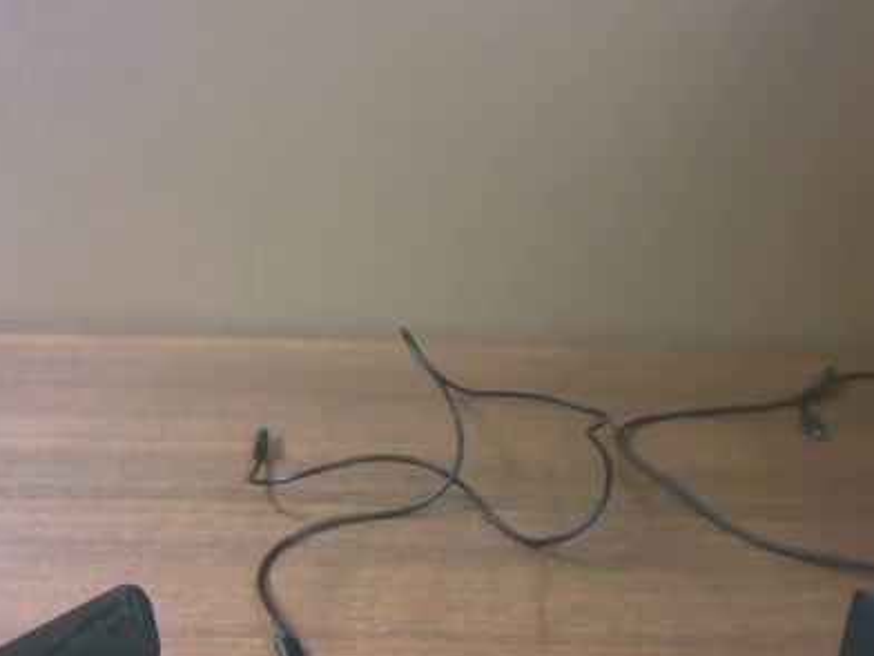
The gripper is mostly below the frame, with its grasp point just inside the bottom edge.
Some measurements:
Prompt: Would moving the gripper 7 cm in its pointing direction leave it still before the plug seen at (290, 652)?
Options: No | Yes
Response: Yes

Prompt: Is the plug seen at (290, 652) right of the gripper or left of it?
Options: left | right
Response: left

